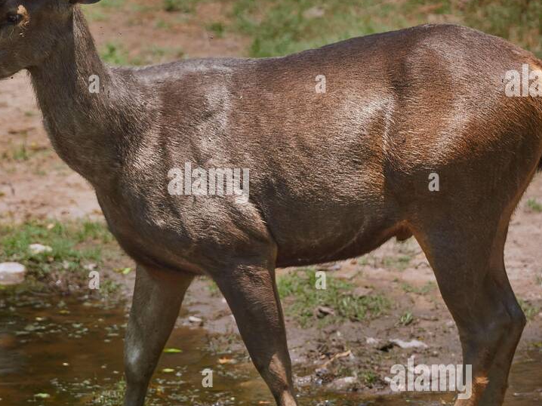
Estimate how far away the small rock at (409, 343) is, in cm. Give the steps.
Edge pixels: (391, 340), (427, 346)
Physical span ~ 22.9 cm
Span in pixels = sqrt((427 - 391)**2 + (346 - 340)**2) = 36 px
Focal length ~ 1380 px
Depth = focal length * physical span / span in pixels = 1380 * 22.9 / 36 = 877.8 cm
